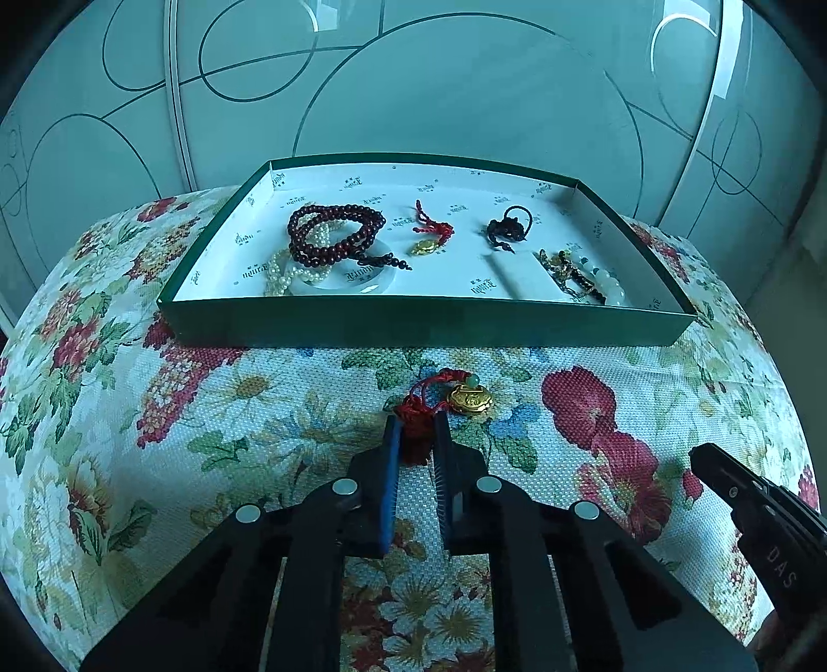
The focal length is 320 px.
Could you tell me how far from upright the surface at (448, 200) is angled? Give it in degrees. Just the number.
88
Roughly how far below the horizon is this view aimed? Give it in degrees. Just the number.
49
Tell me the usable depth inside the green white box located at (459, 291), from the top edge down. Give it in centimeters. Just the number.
3
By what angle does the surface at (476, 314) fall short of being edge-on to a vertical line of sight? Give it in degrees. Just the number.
3
